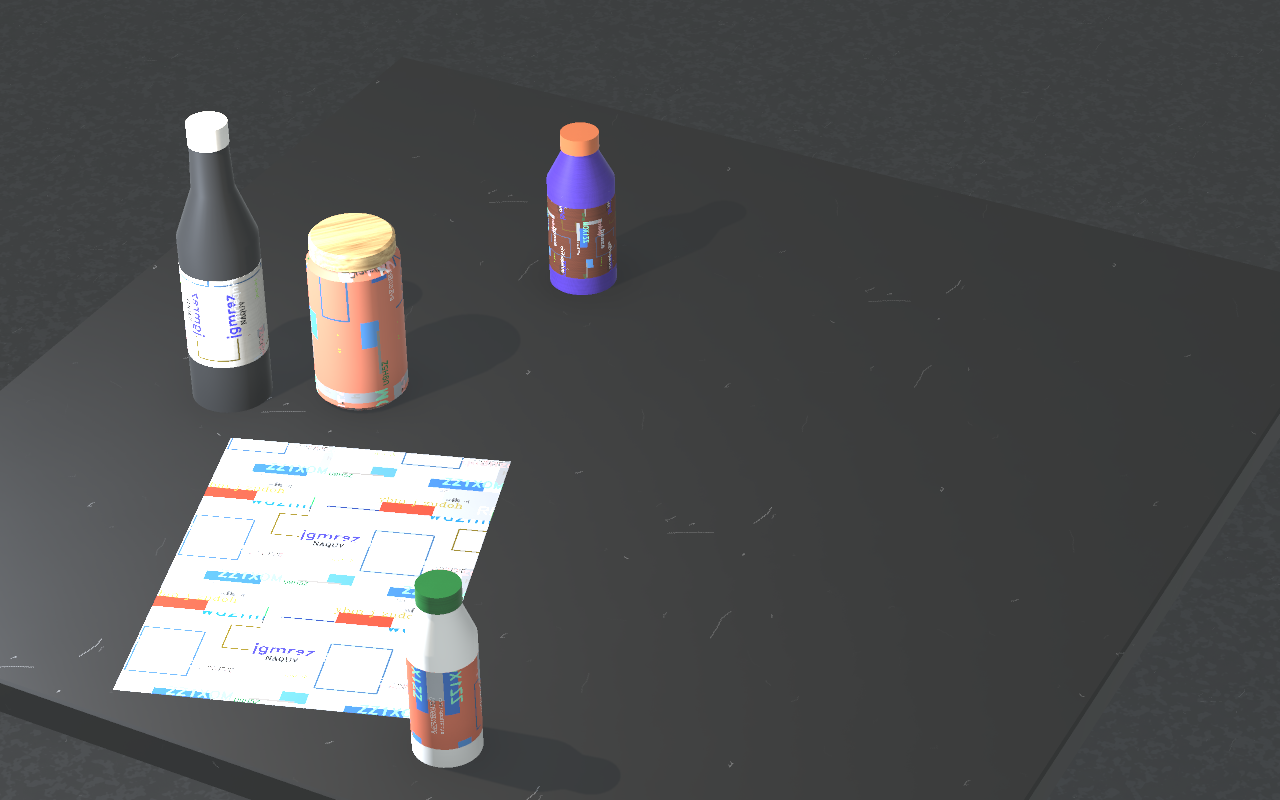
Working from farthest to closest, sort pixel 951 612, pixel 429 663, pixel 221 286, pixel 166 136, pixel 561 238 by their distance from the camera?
pixel 166 136
pixel 561 238
pixel 221 286
pixel 951 612
pixel 429 663

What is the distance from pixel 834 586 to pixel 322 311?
43.7 cm

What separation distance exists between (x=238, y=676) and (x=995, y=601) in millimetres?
516

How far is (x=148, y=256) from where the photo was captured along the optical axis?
4177 millimetres

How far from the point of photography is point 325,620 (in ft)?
7.639

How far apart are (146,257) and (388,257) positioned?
1.749 metres

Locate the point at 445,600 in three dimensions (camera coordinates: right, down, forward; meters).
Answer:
(-0.122, 0.125, 2.134)

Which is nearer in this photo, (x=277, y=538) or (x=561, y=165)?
(x=277, y=538)

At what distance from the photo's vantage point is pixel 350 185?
2.814 m

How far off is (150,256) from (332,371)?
5.598 ft

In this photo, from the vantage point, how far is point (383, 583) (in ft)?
7.750

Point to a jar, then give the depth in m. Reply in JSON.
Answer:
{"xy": [357, 311], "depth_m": 2.484}

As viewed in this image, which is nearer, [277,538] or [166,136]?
[277,538]

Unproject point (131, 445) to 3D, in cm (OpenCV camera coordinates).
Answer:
(-37.3, 3.3, 250.6)

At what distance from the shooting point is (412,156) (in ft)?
9.356

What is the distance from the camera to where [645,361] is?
258.9 centimetres

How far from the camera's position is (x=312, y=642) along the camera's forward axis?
2.309 meters

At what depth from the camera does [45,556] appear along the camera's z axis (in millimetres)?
2394
